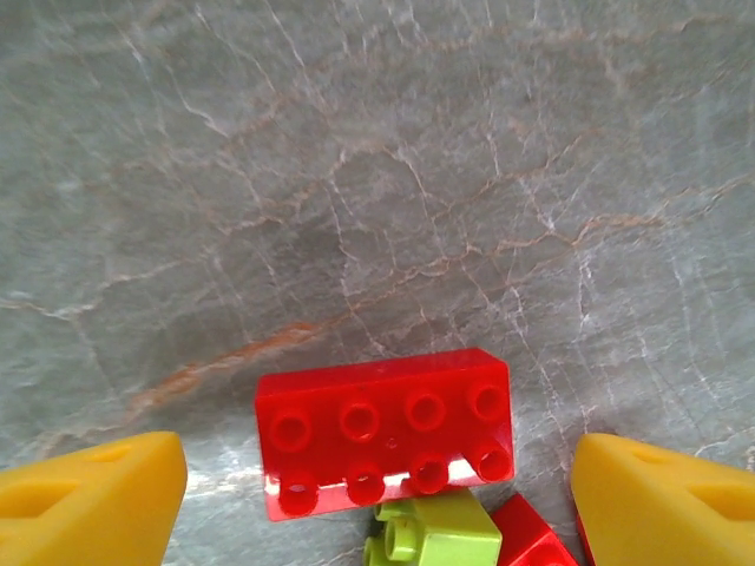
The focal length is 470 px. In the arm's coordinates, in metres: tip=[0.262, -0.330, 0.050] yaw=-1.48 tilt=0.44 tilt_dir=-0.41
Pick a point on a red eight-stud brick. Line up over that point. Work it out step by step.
Red eight-stud brick: pixel (383, 430)
Going straight down, the gripper lands at: (363, 427)
Gap right in the picture ≈ 0.006 m
Gap up in the picture ≈ -0.003 m
Picture right, in the arm's axes = (cos(yaw), sin(yaw)) = (cos(-1.48), sin(-1.48)) = (0.091, -0.996)
Picture up, in the arm's axes = (-sin(yaw), cos(yaw)) = (0.996, 0.091)
Move = gap right × picture right + gap up × picture up = 0.006 × (0.091, -0.996) + (-0.003) × (0.996, 0.091) = (-0.002, -0.006) m
Target = tip + move = (0.262, -0.330) + (-0.002, -0.006) = (0.260, -0.336) m
Length of the move = √((-0.002)² + (-0.006)²) = 0.006 m
Lined up already (within 0.02 m)? 0.006 < 0.02, so yes
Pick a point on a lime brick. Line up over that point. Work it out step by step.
Lime brick: pixel (438, 532)
Going straight down, the gripper lands at: (363, 427)
Gap right in the picture ≈ 0.015 m
Gap up in the picture ≈ -0.022 m
Picture right, in the arm's axes = (cos(yaw), sin(yaw)) = (cos(-1.48), sin(-1.48)) = (0.091, -0.996)
Picture up, in the arm's axes = (-sin(yaw), cos(yaw)) = (0.996, 0.091)
Move = gap right × picture right + gap up × picture up = 0.015 × (0.091, -0.996) + (-0.022) × (0.996, 0.091) = (-0.021, -0.017) m
Target = tip + move = (0.262, -0.330) + (-0.021, -0.017) = (0.241, -0.347) m
Length of the move = √((-0.021)² + (-0.017)²) = 0.027 m
Lined up already (within 0.02 m)? 0.027 ≥ 0.02, so no
